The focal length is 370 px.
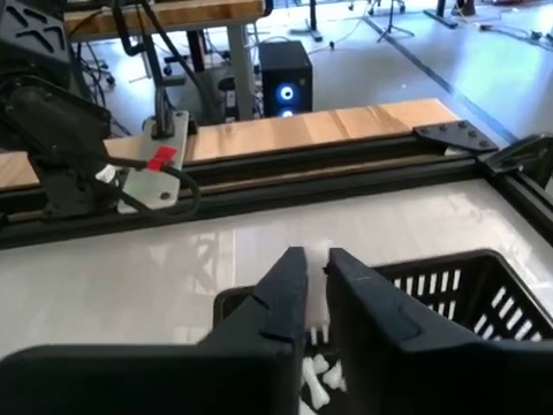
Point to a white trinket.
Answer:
[318, 302]

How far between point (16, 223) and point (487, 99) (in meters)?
2.585

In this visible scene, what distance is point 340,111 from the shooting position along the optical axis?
0.475 metres

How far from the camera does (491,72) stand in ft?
8.602

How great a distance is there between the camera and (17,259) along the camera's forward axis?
12.20 inches

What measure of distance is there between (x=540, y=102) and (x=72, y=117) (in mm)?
2684

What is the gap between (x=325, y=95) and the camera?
2.525 metres

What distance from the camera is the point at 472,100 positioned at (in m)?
2.285

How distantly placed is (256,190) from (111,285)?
0.445ft

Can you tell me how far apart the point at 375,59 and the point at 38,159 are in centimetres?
310.9

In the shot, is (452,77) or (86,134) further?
(452,77)

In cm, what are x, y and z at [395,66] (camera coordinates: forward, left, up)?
(284.8, -91.8, 108.5)

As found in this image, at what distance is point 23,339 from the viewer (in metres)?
0.247

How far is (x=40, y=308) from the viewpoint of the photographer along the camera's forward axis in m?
0.267

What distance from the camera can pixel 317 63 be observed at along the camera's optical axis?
3.028 meters

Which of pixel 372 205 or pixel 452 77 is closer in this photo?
pixel 372 205

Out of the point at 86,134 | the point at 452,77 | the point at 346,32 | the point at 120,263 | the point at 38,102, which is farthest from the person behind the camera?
the point at 346,32

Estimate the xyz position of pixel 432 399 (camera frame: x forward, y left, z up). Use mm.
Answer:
(48, -20, -25)
